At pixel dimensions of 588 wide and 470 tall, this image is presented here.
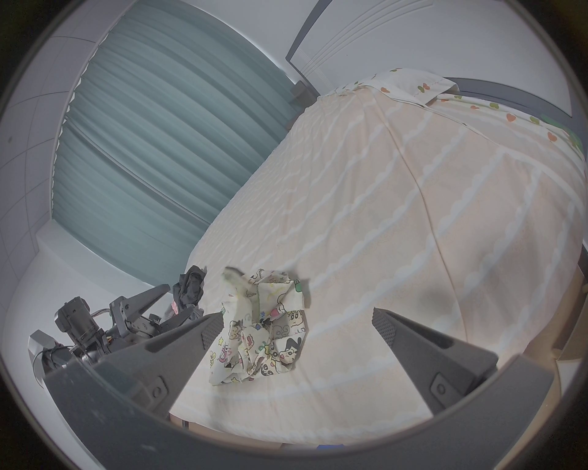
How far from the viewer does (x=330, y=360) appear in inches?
6.93

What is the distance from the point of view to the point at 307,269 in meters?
0.298

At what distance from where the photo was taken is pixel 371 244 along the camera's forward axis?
22.5cm

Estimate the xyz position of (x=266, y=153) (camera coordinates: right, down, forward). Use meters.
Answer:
(-0.275, -0.821, 1.471)

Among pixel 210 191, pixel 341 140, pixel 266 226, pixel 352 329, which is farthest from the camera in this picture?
pixel 210 191

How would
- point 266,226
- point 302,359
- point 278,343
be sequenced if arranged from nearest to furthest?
point 302,359, point 278,343, point 266,226

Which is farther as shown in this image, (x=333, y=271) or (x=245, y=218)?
(x=245, y=218)

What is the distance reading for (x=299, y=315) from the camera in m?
0.246

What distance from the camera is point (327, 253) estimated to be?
0.282 meters

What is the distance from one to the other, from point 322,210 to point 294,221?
0.299 feet

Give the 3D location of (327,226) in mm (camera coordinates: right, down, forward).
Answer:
(68, -17, 309)

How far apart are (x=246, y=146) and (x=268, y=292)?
1526 millimetres

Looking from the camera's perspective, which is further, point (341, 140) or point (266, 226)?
point (266, 226)

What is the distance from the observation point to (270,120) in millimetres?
1308

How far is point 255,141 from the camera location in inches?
54.32

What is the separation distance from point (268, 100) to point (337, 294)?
5.523ft

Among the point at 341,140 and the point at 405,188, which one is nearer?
the point at 405,188

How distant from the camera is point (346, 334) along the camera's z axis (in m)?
0.180

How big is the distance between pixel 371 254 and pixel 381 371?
155 mm

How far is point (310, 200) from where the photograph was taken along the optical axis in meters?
0.389

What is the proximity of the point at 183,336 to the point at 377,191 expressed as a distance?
303 mm

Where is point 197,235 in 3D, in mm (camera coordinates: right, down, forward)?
(-1165, 5, 1753)

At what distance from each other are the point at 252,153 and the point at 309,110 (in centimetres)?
96.1
